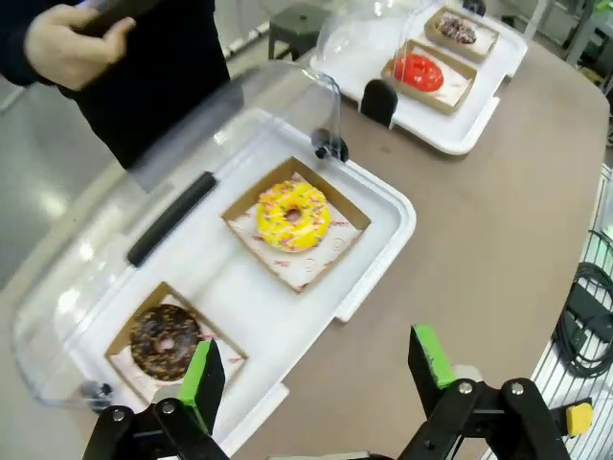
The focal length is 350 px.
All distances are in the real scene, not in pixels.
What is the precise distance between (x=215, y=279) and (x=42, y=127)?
87.74 inches

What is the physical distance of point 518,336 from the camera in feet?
1.267

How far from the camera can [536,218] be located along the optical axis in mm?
451

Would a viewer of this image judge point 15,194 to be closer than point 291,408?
No

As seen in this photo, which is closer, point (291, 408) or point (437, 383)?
point (437, 383)

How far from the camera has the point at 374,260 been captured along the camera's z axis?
412 millimetres

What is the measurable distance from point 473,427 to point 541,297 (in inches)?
16.68

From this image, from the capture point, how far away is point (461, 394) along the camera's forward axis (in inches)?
3.51

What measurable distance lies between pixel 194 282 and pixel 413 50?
0.541m

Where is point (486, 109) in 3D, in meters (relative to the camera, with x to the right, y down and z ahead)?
(0.300, -0.208, 0.499)

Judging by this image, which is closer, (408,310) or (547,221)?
(408,310)

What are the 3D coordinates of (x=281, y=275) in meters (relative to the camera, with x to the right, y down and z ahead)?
(-0.030, 0.050, 0.423)

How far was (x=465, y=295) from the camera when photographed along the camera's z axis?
0.412 metres

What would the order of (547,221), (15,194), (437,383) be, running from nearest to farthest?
(437,383)
(547,221)
(15,194)

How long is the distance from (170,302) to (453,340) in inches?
13.74

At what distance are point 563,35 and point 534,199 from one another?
279.2 centimetres

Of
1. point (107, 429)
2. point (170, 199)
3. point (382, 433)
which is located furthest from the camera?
point (382, 433)

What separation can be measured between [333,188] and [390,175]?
9.8 cm

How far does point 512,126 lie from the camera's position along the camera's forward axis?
1.705ft

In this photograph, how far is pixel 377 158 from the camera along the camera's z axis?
49.3 centimetres

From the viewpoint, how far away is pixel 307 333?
0.390 metres

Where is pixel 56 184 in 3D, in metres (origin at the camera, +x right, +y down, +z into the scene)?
(-1.381, -0.278, 1.567)

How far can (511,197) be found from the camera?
46.5cm
